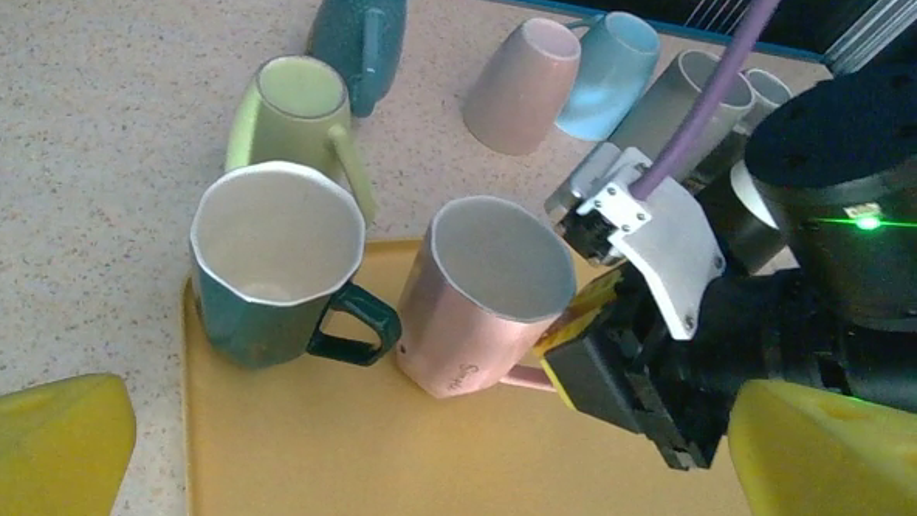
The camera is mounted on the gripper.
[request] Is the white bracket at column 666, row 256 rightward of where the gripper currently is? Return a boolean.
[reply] true
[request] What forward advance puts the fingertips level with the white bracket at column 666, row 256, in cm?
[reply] 14.0 centimetres in the pointing direction.
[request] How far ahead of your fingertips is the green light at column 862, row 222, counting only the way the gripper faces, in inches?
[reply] The green light at column 862, row 222: 3.0 inches.
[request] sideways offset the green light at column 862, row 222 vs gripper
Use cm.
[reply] About 11.8 centimetres to the right, I think.
